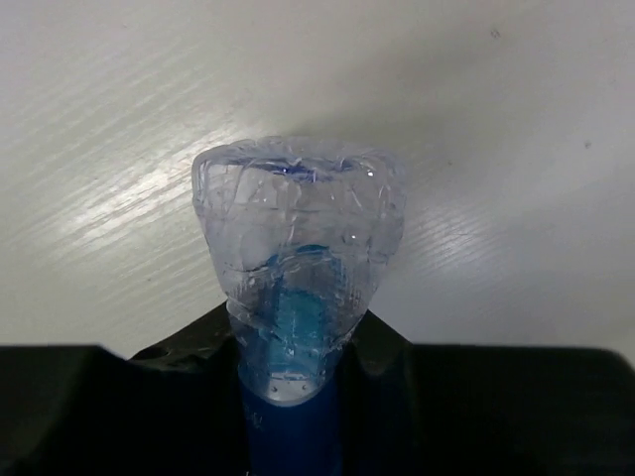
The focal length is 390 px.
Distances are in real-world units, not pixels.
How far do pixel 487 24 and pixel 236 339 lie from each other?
0.150 meters

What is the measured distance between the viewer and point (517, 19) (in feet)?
0.493

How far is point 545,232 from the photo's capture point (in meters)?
0.173

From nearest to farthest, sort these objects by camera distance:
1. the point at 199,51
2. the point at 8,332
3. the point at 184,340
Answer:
the point at 184,340 → the point at 199,51 → the point at 8,332

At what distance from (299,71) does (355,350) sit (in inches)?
4.49

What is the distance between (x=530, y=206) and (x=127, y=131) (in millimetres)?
171

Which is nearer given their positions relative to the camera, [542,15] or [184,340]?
[184,340]

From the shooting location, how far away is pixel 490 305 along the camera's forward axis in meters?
0.180

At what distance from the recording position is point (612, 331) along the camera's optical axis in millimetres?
188

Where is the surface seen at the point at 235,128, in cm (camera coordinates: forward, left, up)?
(15.3, 3.2, 4.5)

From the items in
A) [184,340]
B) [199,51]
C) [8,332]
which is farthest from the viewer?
[8,332]

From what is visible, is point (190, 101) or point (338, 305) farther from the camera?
point (190, 101)

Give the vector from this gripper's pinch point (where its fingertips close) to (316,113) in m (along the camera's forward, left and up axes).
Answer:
(0.004, -0.005, 0.067)

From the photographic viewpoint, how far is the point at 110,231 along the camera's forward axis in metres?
0.160

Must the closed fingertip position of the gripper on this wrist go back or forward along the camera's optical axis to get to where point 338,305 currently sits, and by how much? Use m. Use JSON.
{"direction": "back", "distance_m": 0.050}

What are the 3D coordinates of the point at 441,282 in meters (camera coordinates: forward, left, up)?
(0.175, -0.056, -0.018)

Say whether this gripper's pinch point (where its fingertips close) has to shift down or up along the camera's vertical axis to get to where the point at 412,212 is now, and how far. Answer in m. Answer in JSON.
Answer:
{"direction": "up", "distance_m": 0.029}

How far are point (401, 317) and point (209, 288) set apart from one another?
87mm

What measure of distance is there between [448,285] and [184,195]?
0.398 ft

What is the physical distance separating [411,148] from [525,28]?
0.208 feet

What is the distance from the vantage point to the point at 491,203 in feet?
0.551

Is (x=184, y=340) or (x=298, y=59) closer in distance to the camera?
(x=184, y=340)

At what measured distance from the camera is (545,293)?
18.1cm

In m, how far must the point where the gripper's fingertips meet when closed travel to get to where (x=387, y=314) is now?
0.050

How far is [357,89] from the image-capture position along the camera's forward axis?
153 millimetres

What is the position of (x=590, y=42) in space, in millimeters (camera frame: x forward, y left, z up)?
(154, -109, 80)

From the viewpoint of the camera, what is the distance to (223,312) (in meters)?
0.103
